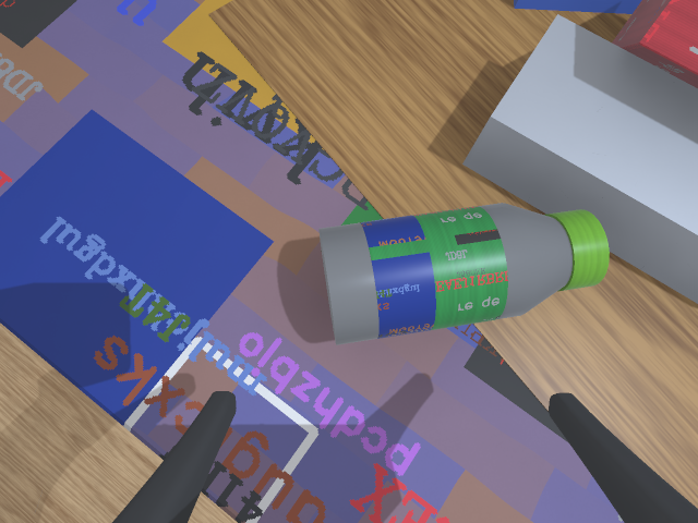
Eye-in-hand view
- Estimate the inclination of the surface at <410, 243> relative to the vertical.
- 74 deg
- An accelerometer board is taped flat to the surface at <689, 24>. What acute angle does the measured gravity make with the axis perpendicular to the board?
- 44 deg
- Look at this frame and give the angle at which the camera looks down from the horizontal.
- 75 deg
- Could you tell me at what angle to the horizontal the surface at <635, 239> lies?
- 90 deg
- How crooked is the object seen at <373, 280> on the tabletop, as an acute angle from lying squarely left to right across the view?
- 9 deg
